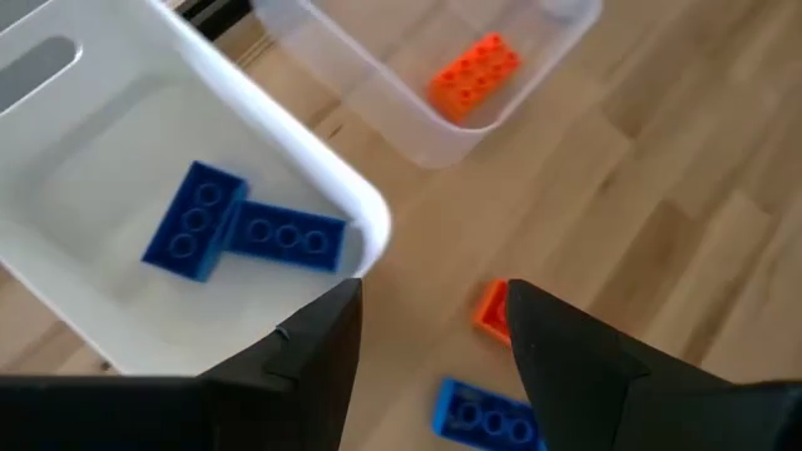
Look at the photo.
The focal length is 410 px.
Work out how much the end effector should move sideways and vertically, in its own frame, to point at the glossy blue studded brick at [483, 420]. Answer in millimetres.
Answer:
right: 36 mm, down: 129 mm
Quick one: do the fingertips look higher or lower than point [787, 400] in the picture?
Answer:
higher
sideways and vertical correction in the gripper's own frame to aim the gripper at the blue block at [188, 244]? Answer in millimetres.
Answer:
left: 131 mm, down: 30 mm
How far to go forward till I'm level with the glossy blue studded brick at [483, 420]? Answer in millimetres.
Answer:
87 mm
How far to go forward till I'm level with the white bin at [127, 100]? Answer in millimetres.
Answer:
171 mm
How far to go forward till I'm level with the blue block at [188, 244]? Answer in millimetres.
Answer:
113 mm
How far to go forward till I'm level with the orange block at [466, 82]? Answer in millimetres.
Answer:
200 mm
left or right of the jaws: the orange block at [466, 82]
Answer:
right
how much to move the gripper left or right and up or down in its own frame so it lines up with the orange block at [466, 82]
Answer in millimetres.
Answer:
right: 32 mm, up: 55 mm
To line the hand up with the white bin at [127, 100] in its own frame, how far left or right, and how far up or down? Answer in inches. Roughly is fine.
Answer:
left: 7 in, up: 2 in
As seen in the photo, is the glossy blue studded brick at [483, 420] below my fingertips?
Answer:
yes
